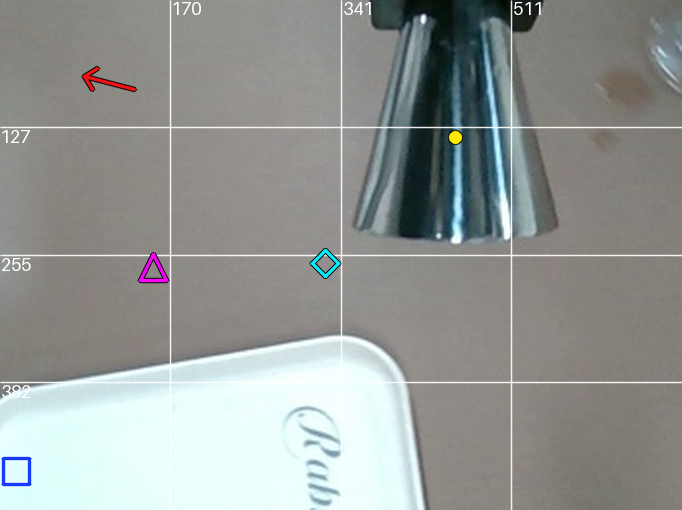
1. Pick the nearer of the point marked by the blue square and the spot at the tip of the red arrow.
The point marked by the blue square is closer.
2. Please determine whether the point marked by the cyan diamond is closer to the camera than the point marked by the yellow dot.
no
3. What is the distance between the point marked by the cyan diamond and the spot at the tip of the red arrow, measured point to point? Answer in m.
They're about 0.198 m apart.
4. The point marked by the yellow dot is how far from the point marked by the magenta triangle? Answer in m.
Somewhere around 0.305 m.
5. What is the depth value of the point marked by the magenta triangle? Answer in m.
Estimated at 0.418 m.
